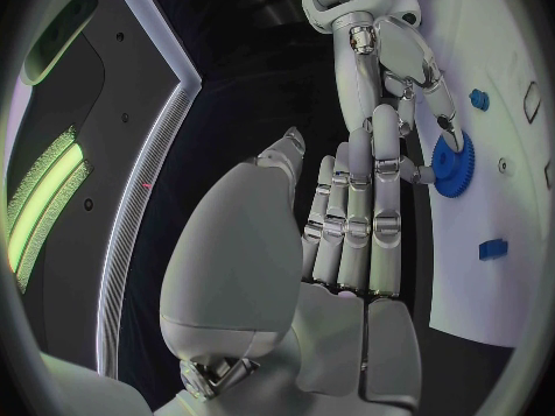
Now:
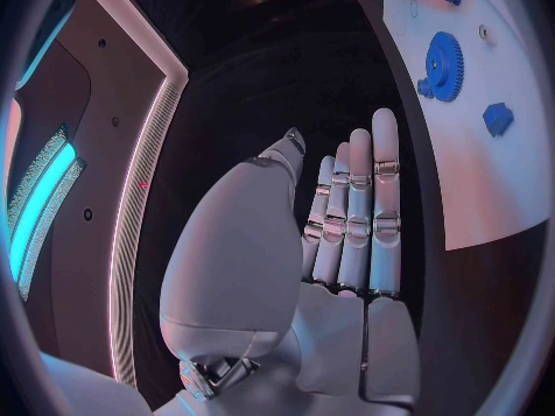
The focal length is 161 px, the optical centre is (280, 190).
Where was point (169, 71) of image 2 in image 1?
[183, 77]
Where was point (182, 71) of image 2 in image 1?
[196, 79]
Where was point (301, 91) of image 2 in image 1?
[311, 123]
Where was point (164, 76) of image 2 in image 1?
[178, 81]
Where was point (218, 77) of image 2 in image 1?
[231, 92]
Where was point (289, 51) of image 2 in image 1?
[303, 80]
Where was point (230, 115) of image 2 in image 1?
[239, 135]
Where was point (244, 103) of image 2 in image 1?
[254, 125]
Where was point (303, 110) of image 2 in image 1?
[312, 143]
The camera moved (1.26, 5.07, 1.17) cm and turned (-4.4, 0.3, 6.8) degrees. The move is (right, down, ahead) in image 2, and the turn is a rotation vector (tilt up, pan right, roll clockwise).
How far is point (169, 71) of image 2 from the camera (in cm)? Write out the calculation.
Same point in image 1: (183, 77)
Lens distortion: too large to triangulate
Estimated depth: about 106.9 cm
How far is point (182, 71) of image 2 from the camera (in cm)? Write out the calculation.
Same point in image 1: (196, 79)
Lens distortion: too large to triangulate
Estimated depth: about 117.3 cm
